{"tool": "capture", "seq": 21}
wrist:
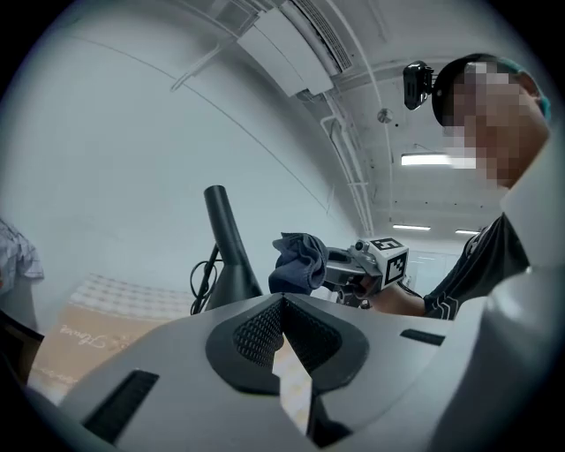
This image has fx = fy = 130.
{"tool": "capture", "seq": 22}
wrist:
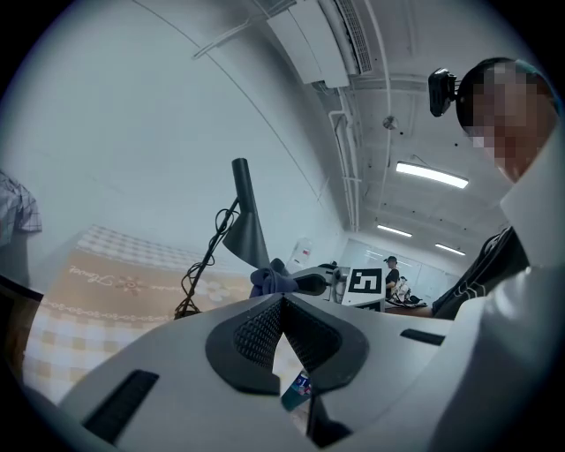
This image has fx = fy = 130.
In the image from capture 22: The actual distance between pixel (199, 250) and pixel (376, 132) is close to 298.4 cm.
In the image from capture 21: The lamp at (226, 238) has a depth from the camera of 22.9 cm.
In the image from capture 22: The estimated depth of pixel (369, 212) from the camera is 378.2 cm.
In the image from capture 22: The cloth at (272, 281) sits 23.4 cm from the camera.
